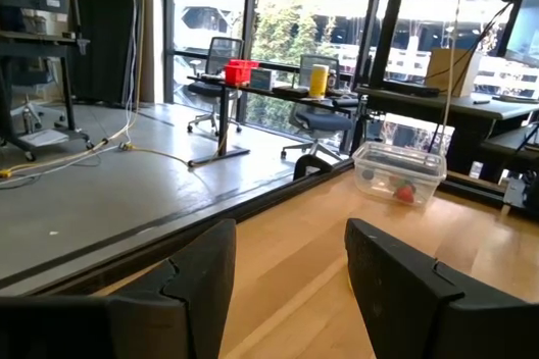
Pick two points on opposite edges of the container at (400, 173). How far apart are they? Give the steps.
Actual size ~ 14.8 cm
Edge pixels: (354, 162), (438, 183)
Apparent size = sqrt((438 - 354)**2 + (183 - 162)**2) = 87 px
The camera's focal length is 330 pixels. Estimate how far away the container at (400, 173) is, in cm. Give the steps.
Distance from the camera = focal length * actual size / apparent size = 330 * 14.8 / 87 = 56.1 cm
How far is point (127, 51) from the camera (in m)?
4.340
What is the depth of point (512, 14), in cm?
78.2
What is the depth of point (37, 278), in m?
1.476
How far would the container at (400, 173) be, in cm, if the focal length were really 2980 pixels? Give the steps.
Distance from the camera = focal length * actual size / apparent size = 2980 * 14.8 / 87 = 506.9 cm
